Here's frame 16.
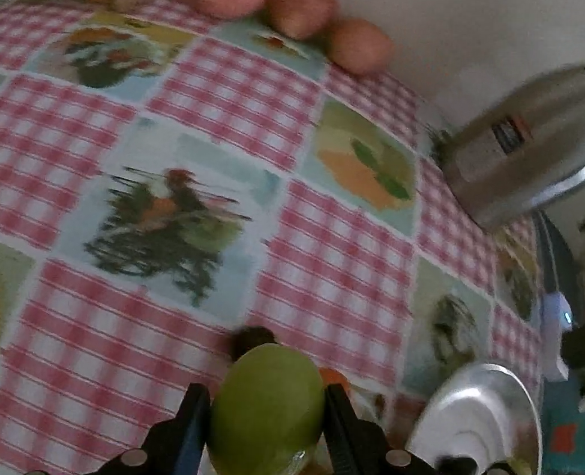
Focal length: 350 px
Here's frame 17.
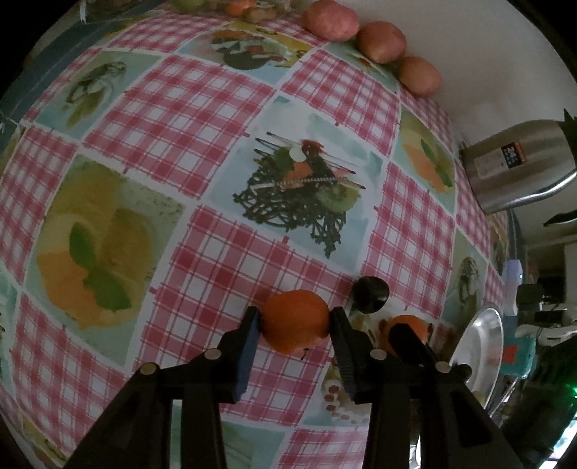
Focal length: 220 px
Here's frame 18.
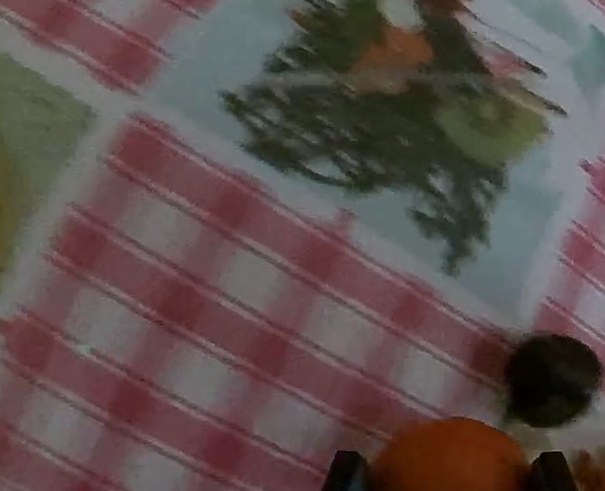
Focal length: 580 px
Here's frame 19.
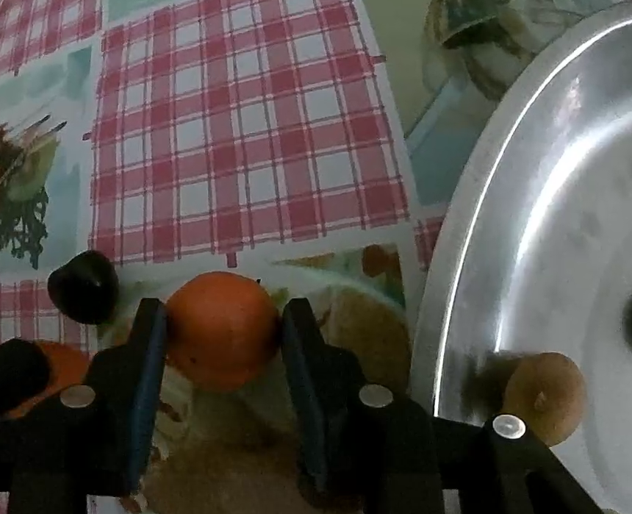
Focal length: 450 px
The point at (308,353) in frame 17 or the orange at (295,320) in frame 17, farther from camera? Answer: point at (308,353) in frame 17
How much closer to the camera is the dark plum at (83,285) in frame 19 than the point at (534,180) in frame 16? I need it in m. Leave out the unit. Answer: 0.149
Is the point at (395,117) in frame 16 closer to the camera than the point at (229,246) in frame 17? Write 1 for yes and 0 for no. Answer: 0
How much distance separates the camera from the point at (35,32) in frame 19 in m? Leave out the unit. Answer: 0.198
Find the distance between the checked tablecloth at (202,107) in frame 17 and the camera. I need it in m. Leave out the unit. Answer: 0.134
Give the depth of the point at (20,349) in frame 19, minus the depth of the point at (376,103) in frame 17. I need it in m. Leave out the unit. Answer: -0.079
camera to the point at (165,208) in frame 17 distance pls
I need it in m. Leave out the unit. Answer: 0.121
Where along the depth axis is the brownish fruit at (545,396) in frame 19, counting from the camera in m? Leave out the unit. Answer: 0.107
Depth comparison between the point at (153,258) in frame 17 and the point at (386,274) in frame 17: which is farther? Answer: point at (386,274) in frame 17
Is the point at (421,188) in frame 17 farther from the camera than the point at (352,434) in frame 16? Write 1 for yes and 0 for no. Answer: 1
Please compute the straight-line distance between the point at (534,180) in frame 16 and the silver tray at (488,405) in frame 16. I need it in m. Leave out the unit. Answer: 0.226
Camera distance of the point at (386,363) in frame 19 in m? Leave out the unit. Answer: 0.137
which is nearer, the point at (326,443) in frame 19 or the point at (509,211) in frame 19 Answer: point at (326,443) in frame 19
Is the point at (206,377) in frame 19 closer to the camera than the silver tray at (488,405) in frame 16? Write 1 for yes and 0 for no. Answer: 1
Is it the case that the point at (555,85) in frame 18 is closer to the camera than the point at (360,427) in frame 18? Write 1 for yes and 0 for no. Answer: 0
